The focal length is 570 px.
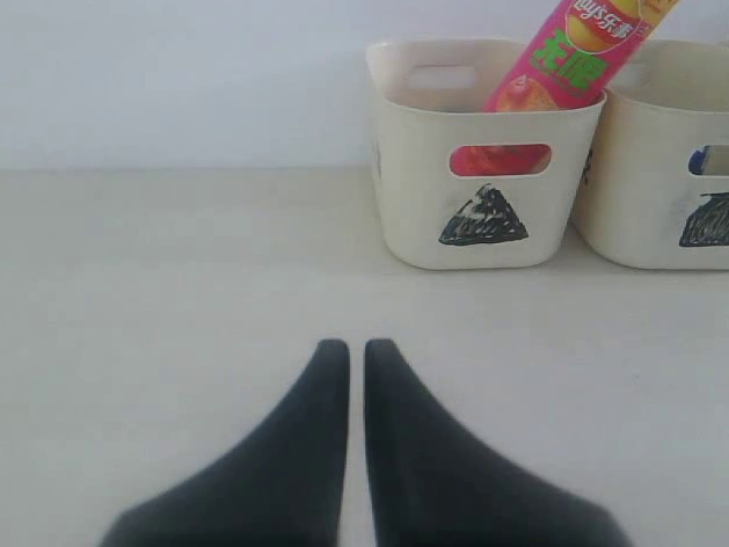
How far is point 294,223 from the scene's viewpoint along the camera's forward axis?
561 millimetres

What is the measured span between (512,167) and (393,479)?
0.418 metres

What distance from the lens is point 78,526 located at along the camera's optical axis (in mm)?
298

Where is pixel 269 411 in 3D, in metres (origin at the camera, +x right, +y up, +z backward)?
(-0.059, -0.086, -0.359)

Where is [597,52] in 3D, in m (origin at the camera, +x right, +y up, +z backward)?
(0.169, 0.161, -0.413)

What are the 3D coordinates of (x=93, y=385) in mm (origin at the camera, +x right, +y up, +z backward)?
(-177, -73, -378)

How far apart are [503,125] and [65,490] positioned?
1.153ft

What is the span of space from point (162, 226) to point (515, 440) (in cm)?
38.1

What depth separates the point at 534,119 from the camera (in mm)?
401

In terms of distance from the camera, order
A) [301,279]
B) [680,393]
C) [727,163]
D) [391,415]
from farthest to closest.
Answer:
1. [727,163]
2. [301,279]
3. [680,393]
4. [391,415]

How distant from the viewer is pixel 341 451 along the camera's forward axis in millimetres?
72

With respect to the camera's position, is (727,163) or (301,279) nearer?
(301,279)

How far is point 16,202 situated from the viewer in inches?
23.24

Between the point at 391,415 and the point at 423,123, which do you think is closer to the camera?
the point at 391,415

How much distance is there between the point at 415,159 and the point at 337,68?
0.789 feet

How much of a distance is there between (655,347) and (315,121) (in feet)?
1.366

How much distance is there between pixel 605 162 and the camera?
467 millimetres

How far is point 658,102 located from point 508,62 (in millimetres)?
179

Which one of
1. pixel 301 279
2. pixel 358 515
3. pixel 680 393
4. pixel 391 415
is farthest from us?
pixel 301 279

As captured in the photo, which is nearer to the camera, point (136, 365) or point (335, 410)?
point (335, 410)

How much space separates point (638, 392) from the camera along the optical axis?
37.9 centimetres

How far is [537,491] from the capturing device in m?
0.061

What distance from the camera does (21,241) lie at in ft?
1.722
